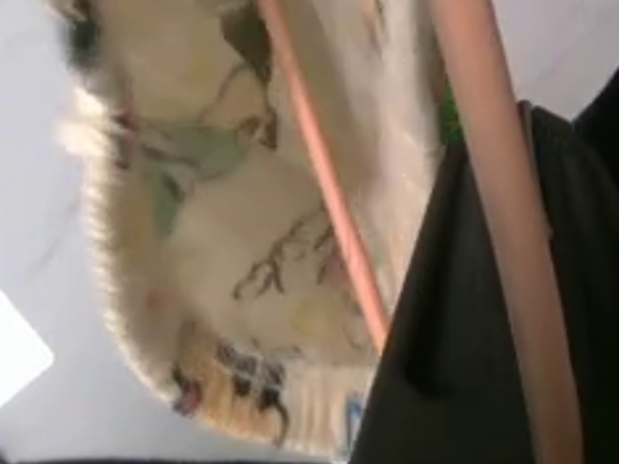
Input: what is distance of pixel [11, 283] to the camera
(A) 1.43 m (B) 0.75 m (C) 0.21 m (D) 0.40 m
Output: A
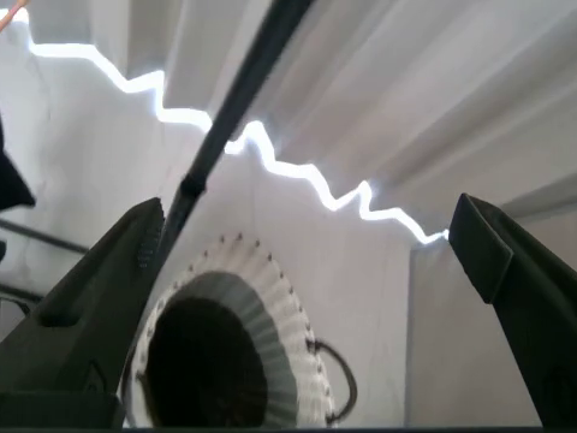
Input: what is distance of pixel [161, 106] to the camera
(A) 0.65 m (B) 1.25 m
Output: B
